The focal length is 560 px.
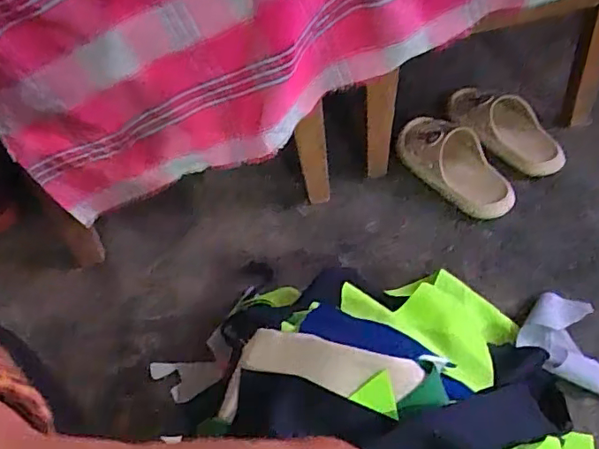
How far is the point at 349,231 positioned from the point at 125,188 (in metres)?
0.313

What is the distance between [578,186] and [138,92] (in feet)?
2.081

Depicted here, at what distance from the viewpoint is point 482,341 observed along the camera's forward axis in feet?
2.101

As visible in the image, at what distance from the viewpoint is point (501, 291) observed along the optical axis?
2.455 ft

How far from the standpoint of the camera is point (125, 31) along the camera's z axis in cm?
60.5

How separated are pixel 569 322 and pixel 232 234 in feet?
1.537

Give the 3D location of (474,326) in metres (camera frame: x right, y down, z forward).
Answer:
(0.201, 0.117, 0.645)

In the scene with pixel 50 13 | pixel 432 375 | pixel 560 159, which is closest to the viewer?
pixel 432 375

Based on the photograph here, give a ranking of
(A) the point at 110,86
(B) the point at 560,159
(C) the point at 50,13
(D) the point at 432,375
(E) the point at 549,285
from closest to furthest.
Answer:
(D) the point at 432,375
(C) the point at 50,13
(A) the point at 110,86
(E) the point at 549,285
(B) the point at 560,159

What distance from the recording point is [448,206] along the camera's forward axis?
32.56 inches

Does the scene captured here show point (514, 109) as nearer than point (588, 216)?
No

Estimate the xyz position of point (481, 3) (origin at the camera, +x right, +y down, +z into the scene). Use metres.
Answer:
(0.191, -0.230, 0.587)

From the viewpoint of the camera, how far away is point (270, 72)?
60.1 cm

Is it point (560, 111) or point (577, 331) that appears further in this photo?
point (560, 111)

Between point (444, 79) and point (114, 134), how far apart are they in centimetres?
64.2

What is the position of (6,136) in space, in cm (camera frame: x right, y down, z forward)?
(-33.3, -10.0, 63.9)

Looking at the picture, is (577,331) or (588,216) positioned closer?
(577,331)

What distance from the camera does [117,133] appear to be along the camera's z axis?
0.659 metres

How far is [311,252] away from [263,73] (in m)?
0.286

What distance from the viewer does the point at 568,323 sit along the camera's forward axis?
689mm

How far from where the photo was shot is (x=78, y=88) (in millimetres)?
624

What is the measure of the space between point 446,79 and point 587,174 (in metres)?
0.323

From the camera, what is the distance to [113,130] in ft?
2.158
